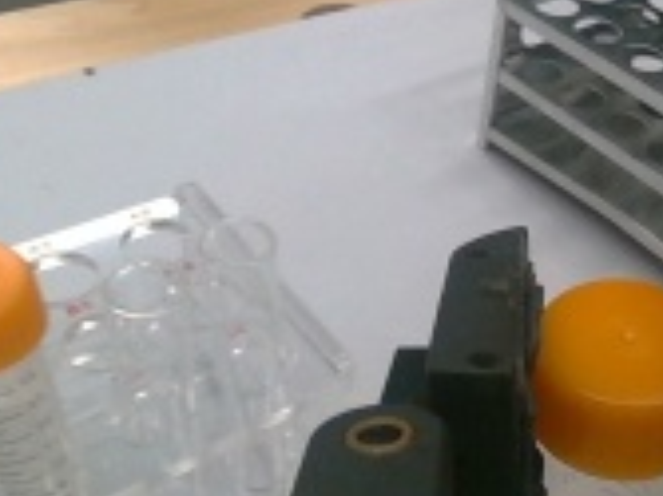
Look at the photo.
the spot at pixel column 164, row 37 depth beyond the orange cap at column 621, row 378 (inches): 16
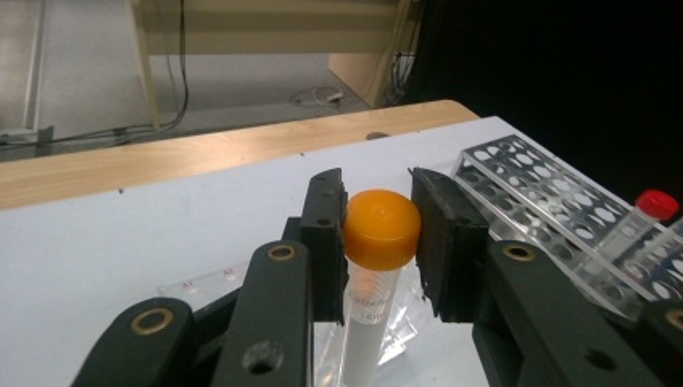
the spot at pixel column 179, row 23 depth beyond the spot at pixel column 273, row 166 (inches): 34
